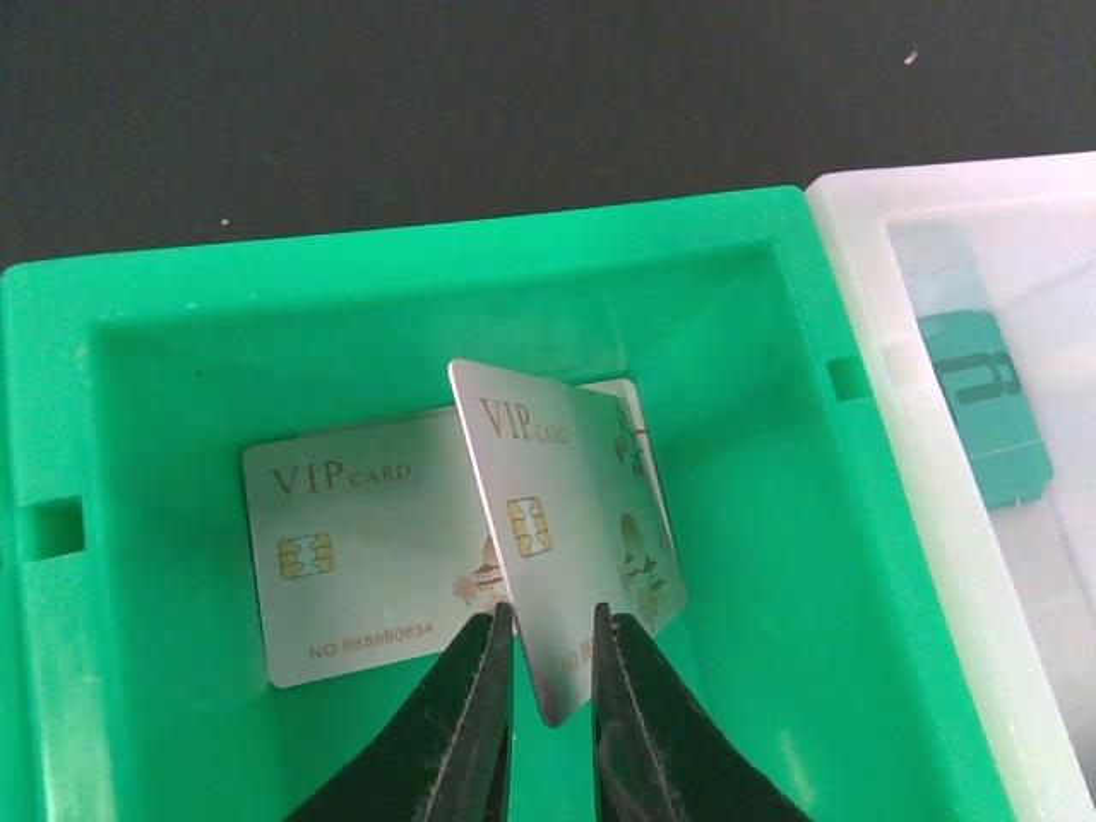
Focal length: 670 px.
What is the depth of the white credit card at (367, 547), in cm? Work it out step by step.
Real size ≈ 5.5 cm
Endpoints: (342, 428), (393, 662)
Size in the image = √((393 - 342)² + (662 - 428)²) = 239 px
Distance = focal length · real size / size in the image = 670 · 5.5 / 239 = 15.4 cm
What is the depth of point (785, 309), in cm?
11.1
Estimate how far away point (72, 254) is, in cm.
16.7
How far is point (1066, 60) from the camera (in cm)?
25.7
